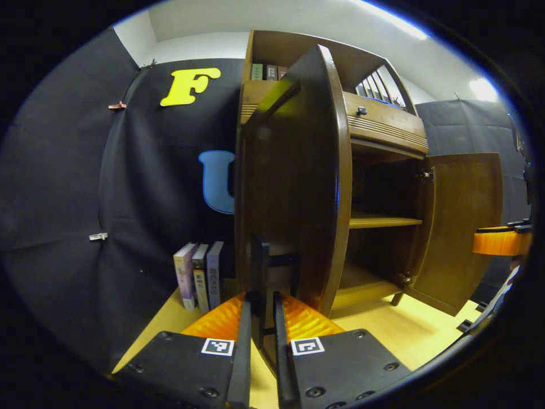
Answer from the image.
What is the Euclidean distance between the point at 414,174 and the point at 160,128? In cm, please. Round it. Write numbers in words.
One hundred four centimetres.
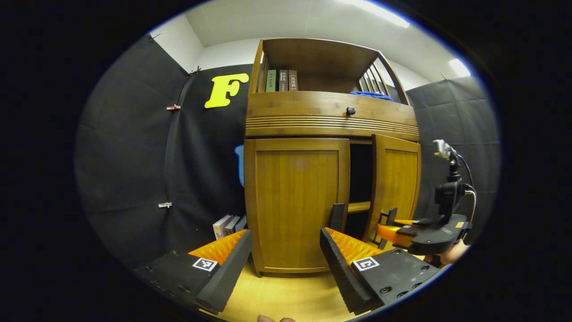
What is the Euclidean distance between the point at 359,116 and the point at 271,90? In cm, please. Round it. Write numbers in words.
Forty-two centimetres.
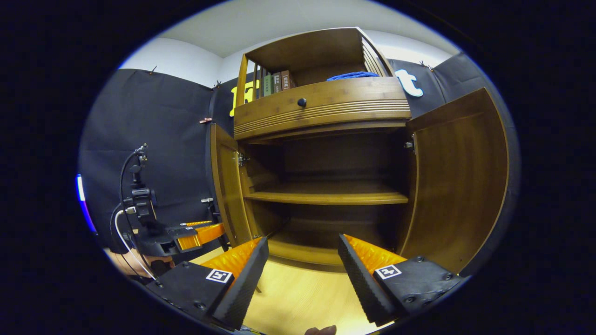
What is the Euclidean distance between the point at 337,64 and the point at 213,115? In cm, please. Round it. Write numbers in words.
One hundred centimetres.
